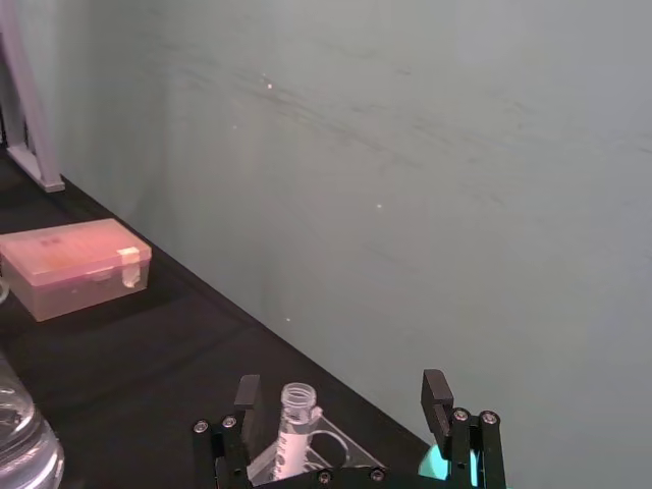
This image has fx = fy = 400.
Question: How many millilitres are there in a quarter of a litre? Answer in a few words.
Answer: 250 millilitres

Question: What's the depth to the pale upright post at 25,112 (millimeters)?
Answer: approx. 552 millimetres

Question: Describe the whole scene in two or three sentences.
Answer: A dark work surface runs along a plain greyish wall. A pinkish translucent lidded box sits on the left with part of a clear rounded container below it, and a pale upright frame stands in the far corner. At the bottom, the black jaws of a gripper are open around a small open vial, with something bright turquoise by the right jaw.

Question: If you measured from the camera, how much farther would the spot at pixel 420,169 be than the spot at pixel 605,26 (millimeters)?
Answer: approx. 183 millimetres

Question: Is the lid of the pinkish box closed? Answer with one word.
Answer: Yes

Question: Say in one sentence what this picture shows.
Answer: A black gripper reaches toward a small clear vial on a dark tabletop beside a plain grey wall, with a pinkish translucent box further back.

